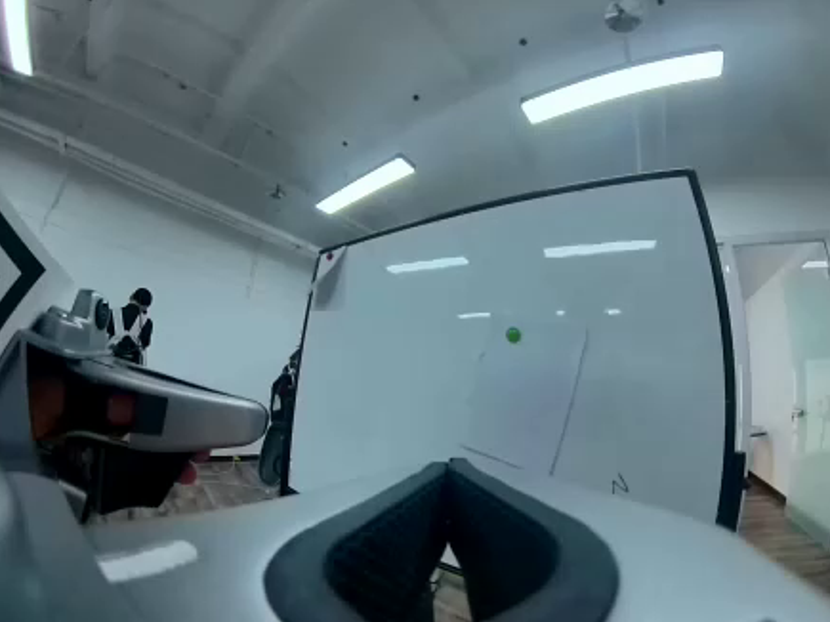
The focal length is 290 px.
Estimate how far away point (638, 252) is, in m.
0.510
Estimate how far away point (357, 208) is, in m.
3.767
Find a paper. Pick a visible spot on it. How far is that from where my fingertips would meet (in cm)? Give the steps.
Where the fingertips would meet: pixel (430, 450), depth: about 10.7 cm
Paper: pixel (527, 374), depth: about 56.3 cm
Forward = object depth - fingertip depth = 56.3 - 10.7 = 45.6 cm
Right of the fingertips: about 16.6 cm
Down from the fingertips: about 6.9 cm
Straight-line distance = sqrt(forward^2 + right^2 + down^2) = sqrt(45.6^2 + 16.6^2 + 6.9^2) = 49.0 cm
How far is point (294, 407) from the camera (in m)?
0.908
